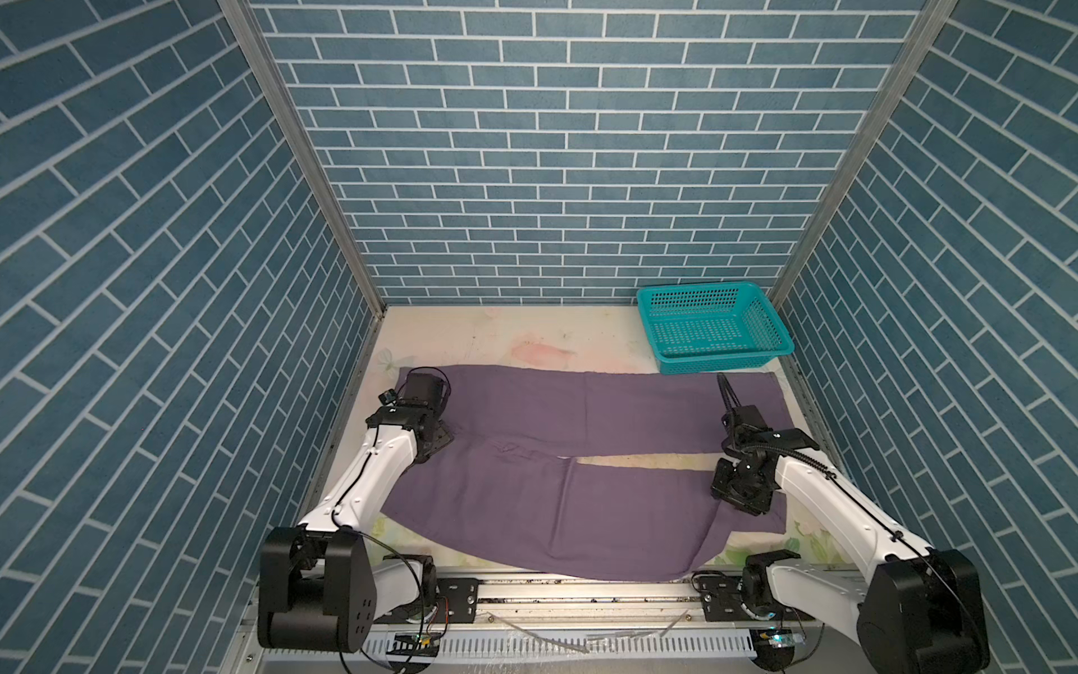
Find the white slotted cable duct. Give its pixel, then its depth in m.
(680, 644), 0.713 m
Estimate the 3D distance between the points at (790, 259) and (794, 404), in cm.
40.1
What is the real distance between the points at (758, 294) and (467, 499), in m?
0.913
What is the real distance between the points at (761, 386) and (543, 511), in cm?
64.6
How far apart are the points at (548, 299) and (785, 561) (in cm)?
86.7
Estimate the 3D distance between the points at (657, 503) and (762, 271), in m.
0.728
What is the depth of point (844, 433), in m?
0.971
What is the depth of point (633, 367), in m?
1.103
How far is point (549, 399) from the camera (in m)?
1.032
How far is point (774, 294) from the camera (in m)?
1.222
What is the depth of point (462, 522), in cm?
84.2
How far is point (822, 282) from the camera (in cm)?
104.9
